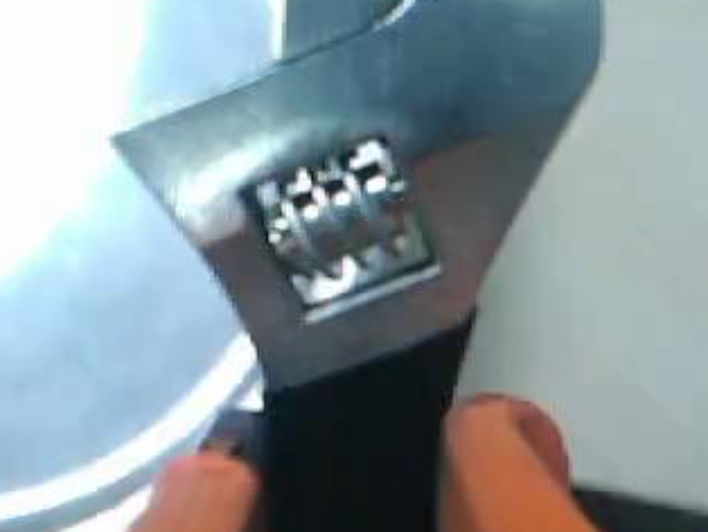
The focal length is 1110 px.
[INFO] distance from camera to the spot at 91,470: 27.7 centimetres.
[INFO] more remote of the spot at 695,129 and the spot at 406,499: The spot at 695,129.
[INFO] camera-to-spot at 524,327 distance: 27.9 centimetres.
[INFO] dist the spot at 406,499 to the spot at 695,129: 21.6 centimetres.
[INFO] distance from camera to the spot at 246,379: 27.5 centimetres.
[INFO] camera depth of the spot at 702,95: 28.9 centimetres.
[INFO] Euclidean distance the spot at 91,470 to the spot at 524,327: 11.2 centimetres.
